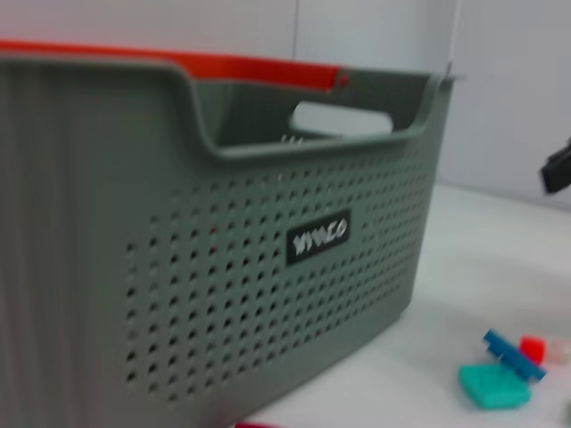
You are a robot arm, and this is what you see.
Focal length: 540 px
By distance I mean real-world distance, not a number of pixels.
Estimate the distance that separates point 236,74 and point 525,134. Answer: ~53.0cm.
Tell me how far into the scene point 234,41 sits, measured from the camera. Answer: ~55.8cm.
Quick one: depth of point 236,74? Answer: ~54.7cm.
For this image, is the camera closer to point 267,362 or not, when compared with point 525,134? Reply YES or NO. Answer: YES.
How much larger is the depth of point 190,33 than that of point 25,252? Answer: ~32.0cm.
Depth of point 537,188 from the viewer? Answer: ~86.4cm.
